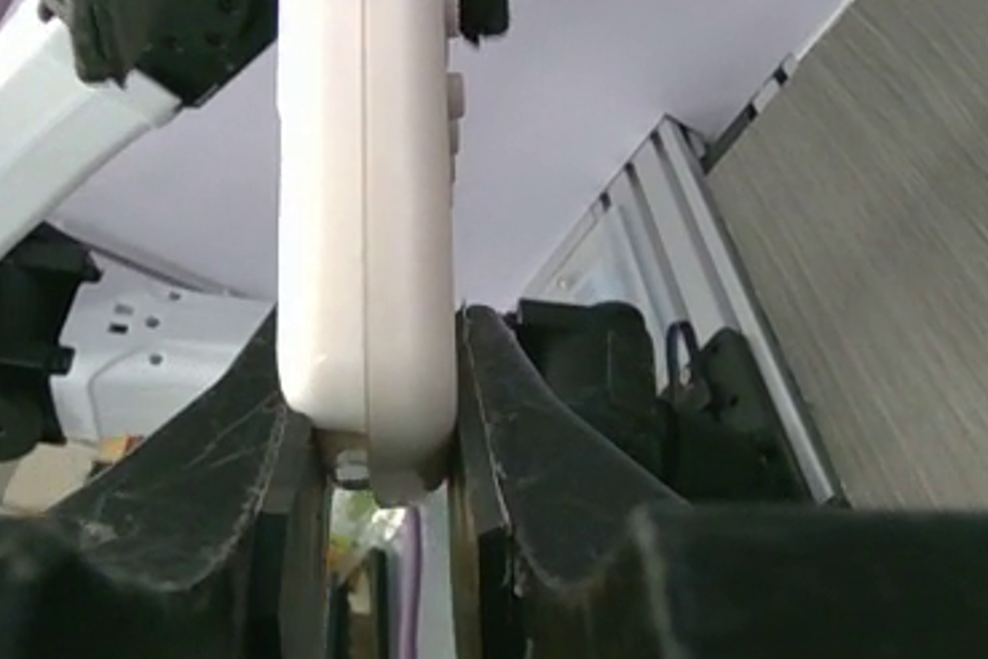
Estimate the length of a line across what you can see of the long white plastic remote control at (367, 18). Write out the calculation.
Actual span ≈ 1.6 cm
Edge pixels: (279, 19), (445, 18)
Span in pixels = √((445 - 279)² + (19 - 18)²) = 166 px
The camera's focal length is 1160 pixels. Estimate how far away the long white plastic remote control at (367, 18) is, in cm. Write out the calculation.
Distance from the camera = focal length × actual span / span in pixels = 1160 × 1.6 / 166 = 11.2 cm
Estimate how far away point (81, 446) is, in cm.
51.4
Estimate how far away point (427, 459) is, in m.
0.10
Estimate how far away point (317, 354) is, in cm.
10.3
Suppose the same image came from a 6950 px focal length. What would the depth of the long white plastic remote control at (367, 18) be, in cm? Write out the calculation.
Distance from the camera = focal length × actual span / span in pixels = 6950 × 1.6 / 166 = 67.0 cm
